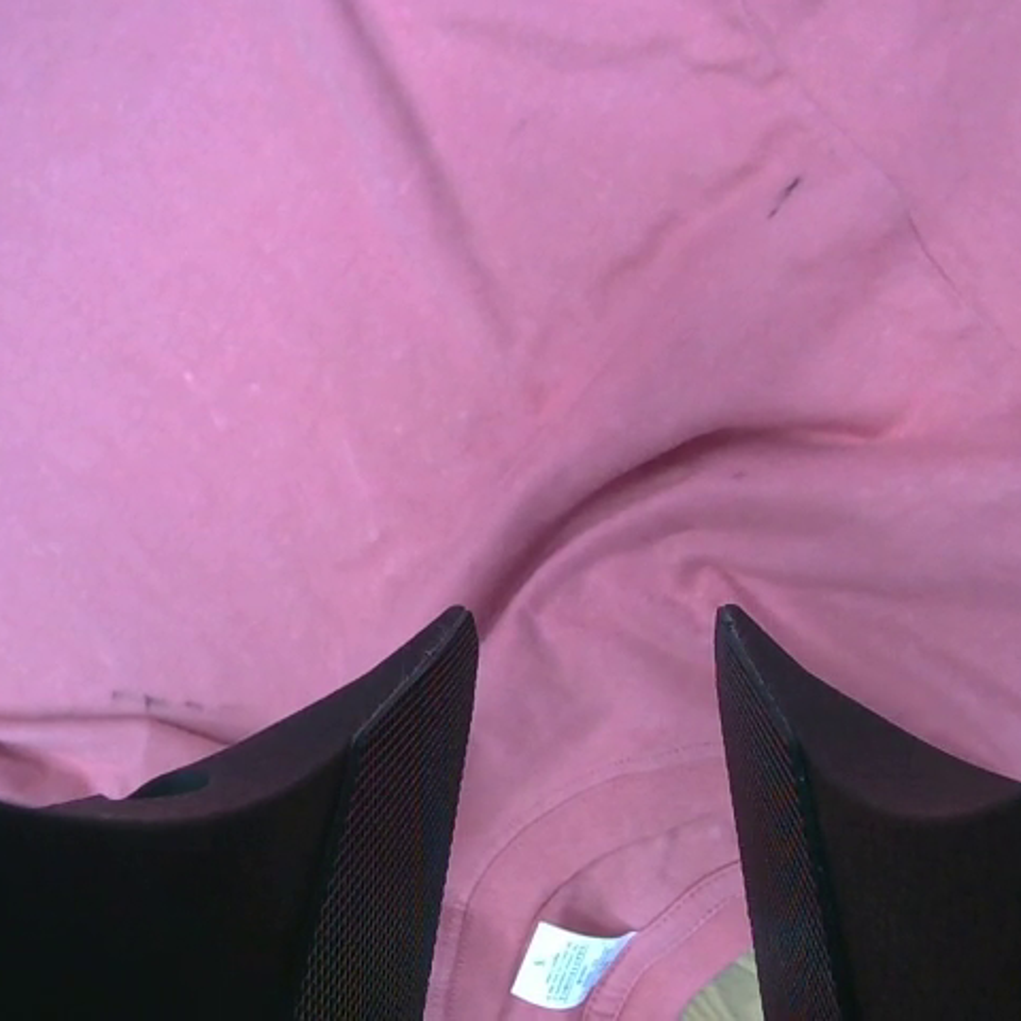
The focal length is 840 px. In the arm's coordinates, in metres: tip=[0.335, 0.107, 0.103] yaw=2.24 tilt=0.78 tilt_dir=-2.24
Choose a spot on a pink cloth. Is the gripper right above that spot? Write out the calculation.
Pink cloth: pixel (866, 320)
Going straight down, the gripper lands at: (671, 548)
Offset right in the picture ≈ 0.051 m
Offset up in the picture ≈ 0.062 m
Picture right, in the arm's axes = (cos(yaw), sin(yaw)) = (cos(2.24), sin(2.24)) = (-0.620, 0.784)
Picture up, in the arm's axes = (-sin(yaw), cos(yaw)) = (-0.784, -0.620)
Move = offset right · picture right + offset up · picture up = 0.051 · (-0.620, 0.784) + 0.062 · (-0.784, -0.620) = (-0.080, 0.002) m
Target = tip + move = (0.335, 0.107) + (-0.080, 0.002) = (0.255, 0.109) m
Distance to move = √((-0.080)² + 0.002²) = 0.080 m
Lined up (within 0.02 m)? 0.080 ≥ 0.02, so no
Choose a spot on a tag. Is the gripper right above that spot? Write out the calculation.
Tag: pixel (564, 966)
Going straight down, the gripper lands at: (671, 548)
Offset right in the picture ≈ -0.030 m
Offset up in the picture ≈ -0.123 m
Picture right, in the arm's axes = (cos(yaw), sin(yaw)) = (cos(2.24), sin(2.24)) = (-0.620, 0.784)
Picture up, in the arm's axes = (-sin(yaw), cos(yaw)) = (-0.784, -0.620)
Move = offset right · picture right + offset up · picture up = -0.030 · (-0.620, 0.784) + (-0.123) · (-0.784, -0.620) = (0.115, 0.053) m
Target = tip + move = (0.335, 0.107) + (0.115, 0.053) = (0.450, 0.160) m
Distance to move = √(0.115² + 0.053²) = 0.127 m
Lined up (within 0.02 m)? 0.127 ≥ 0.02, so no
